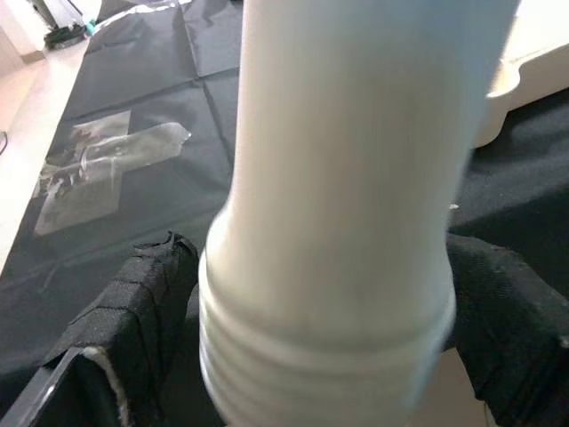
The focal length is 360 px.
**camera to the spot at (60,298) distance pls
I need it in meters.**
0.20 m

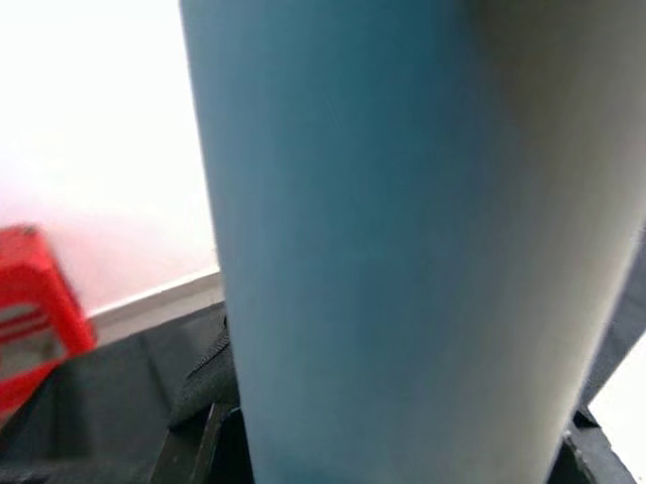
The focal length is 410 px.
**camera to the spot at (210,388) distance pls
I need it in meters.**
0.07 m

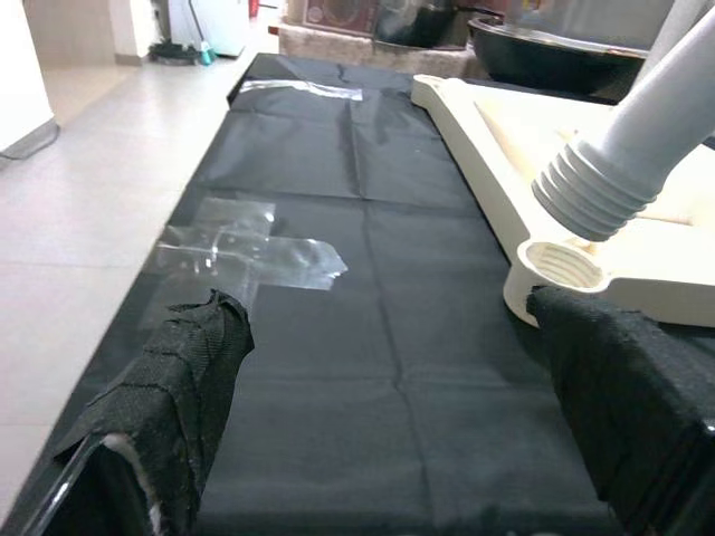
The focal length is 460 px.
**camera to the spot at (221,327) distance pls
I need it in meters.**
0.09 m

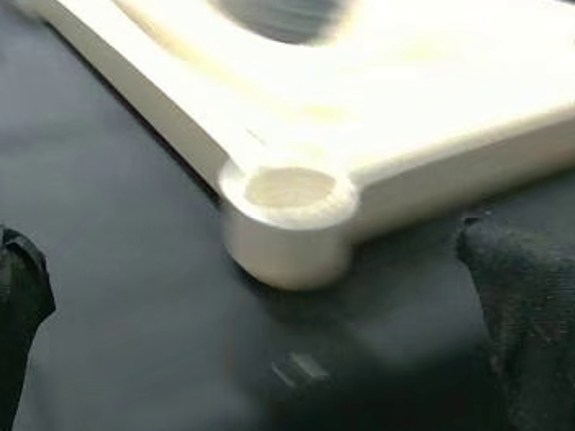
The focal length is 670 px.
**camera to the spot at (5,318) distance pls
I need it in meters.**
0.08 m

